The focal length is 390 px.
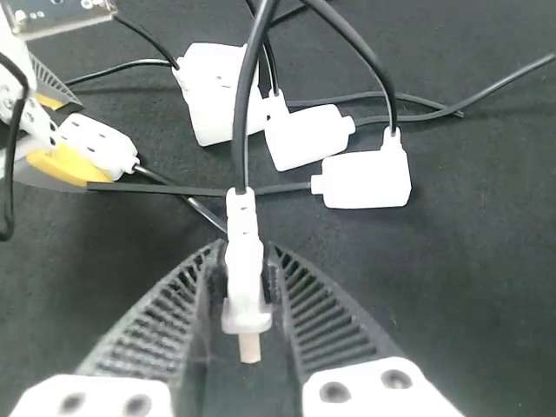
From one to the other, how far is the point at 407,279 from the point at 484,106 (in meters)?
0.14

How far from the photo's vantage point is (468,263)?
0.22m

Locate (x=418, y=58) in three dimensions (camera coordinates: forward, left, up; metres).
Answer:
(0.289, -0.106, 0.105)

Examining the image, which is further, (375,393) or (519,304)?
(519,304)

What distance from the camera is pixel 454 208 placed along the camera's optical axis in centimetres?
23.4

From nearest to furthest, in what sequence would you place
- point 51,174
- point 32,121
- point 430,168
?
point 32,121, point 51,174, point 430,168

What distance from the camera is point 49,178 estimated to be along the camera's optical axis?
0.727ft

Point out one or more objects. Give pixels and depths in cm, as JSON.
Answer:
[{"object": "corded white plug", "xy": [245, 291], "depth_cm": 12.2}]

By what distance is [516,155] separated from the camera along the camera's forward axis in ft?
0.81

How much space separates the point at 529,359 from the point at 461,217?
0.08 meters

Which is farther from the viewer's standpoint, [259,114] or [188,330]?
[259,114]

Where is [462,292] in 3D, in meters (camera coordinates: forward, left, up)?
(0.212, -0.102, -0.048)

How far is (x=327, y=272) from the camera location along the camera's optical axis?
0.735ft

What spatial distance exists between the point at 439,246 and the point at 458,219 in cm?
2.1

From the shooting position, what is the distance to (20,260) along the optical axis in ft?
0.81

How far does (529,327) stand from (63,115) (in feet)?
1.04

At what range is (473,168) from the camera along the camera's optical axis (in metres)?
0.24

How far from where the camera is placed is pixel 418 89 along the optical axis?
27.7 centimetres
